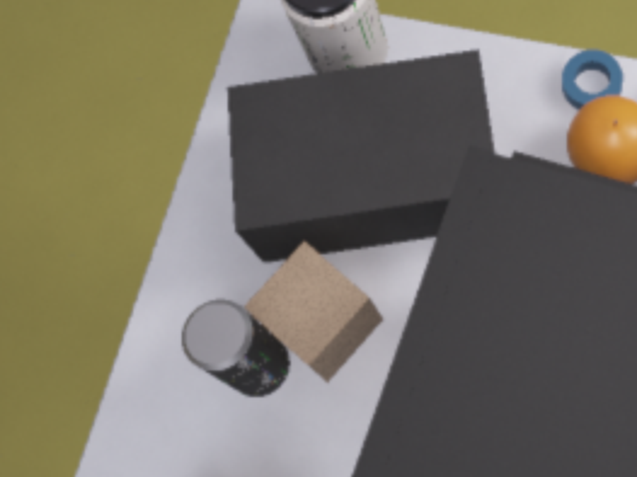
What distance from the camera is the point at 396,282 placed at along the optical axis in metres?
0.968

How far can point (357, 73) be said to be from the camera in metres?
0.926

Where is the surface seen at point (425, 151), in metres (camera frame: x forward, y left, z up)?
(0.894, -0.086, 0.070)

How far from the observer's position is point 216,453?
957mm

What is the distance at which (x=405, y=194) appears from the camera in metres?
0.887

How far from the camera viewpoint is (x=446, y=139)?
0.894 meters

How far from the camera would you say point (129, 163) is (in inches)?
72.52

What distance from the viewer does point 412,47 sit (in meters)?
1.031

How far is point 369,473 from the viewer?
2.067 feet

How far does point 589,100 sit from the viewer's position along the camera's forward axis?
0.961 meters
